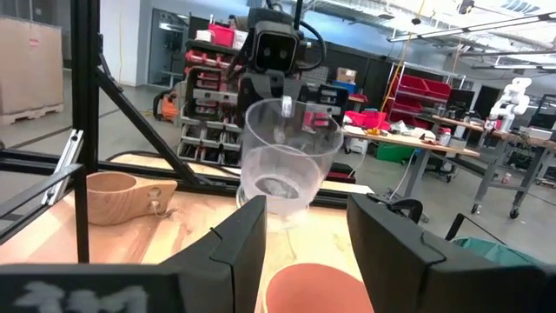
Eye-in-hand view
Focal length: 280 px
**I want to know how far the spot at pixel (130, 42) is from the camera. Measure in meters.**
Its depth is about 4.626m.

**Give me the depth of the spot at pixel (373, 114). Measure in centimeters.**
Somewhere near 254.8cm.

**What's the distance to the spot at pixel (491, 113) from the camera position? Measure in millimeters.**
The spot at pixel (491, 113) sits about 2931mm away.

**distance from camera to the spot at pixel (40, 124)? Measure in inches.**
The spot at pixel (40, 124) sits about 125.1in away.

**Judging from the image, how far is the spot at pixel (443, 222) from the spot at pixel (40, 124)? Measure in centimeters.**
Best guess: 447.9cm.

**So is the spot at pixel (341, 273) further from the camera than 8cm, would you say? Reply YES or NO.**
YES

